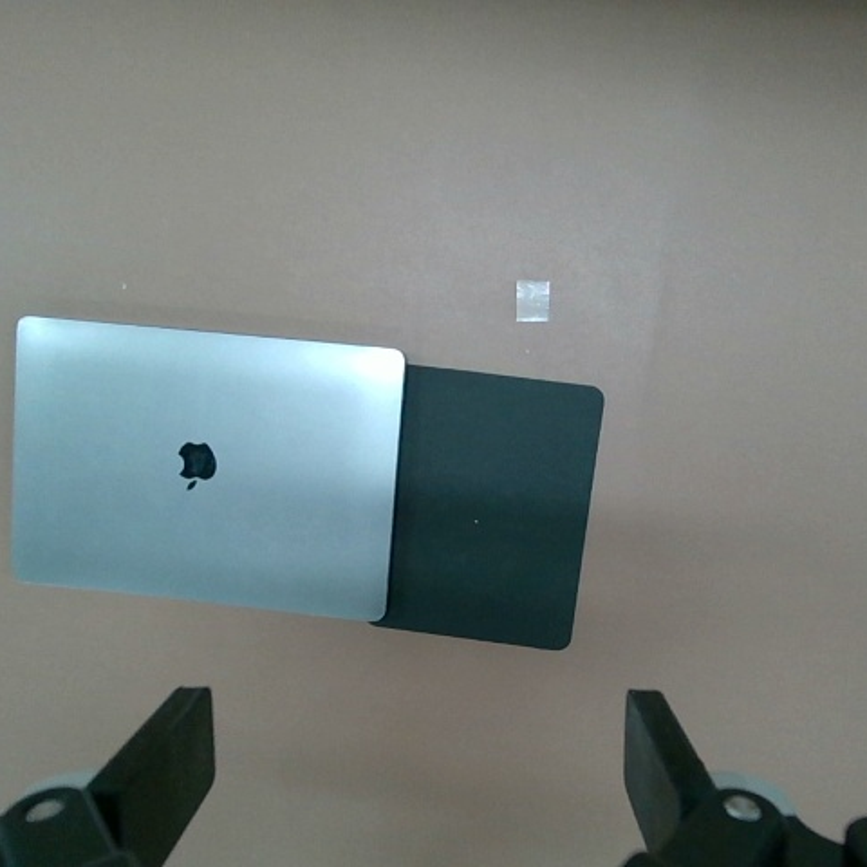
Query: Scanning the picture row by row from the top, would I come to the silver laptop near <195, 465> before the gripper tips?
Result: Yes.
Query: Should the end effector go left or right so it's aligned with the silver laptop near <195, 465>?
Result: Left!
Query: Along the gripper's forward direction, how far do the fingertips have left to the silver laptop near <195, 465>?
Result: I'd say 37.5 centimetres.
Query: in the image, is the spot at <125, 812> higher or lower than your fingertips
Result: The spot at <125, 812> is lower in the image.
